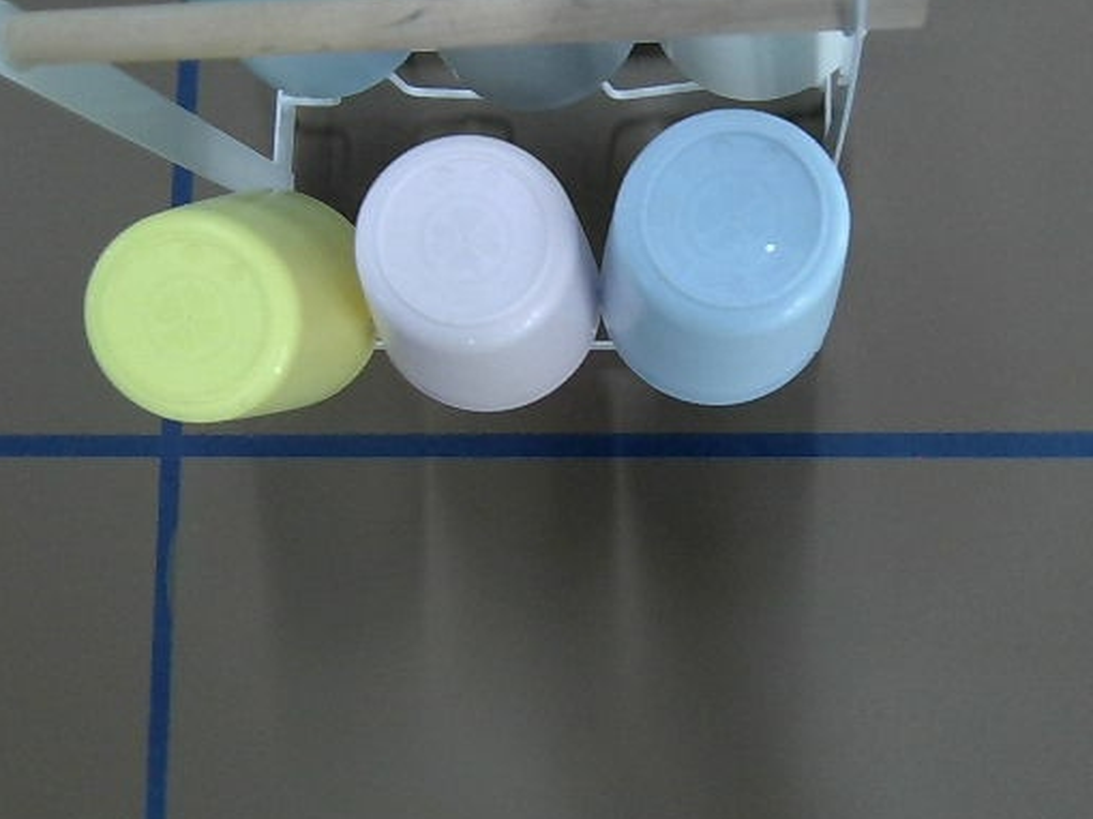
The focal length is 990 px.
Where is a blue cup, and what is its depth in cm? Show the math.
Location: (727, 249)
Endpoints: (612, 229), (839, 285)
Span in pixels = sqrt((839 - 612)^2 + (285 - 229)^2) = 234 px
Physical span ≈ 5.7 cm
Depth = focal length * physical span / span in pixels = 990 * 5.7 / 234 = 24.1 cm
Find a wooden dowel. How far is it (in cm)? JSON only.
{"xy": [764, 3], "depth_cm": 22.5}
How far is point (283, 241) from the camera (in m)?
0.273
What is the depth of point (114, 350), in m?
0.261
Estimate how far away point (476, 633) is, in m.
0.405
